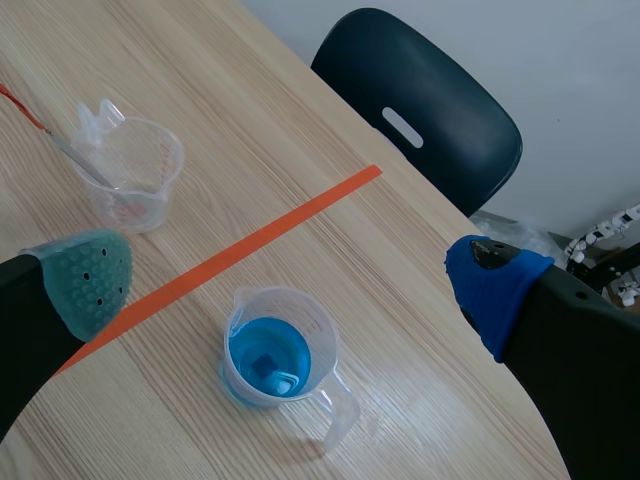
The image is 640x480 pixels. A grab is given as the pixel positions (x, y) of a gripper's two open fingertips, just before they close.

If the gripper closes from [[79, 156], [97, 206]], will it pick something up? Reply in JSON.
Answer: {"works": false, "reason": "too_narrow"}

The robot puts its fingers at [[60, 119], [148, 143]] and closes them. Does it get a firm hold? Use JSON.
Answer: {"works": false, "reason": "finger_hits_object"}

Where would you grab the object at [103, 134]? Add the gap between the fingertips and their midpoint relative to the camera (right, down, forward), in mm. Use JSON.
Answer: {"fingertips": [[64, 181], [108, 169]], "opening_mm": 39, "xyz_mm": [-225, -59, 364]}

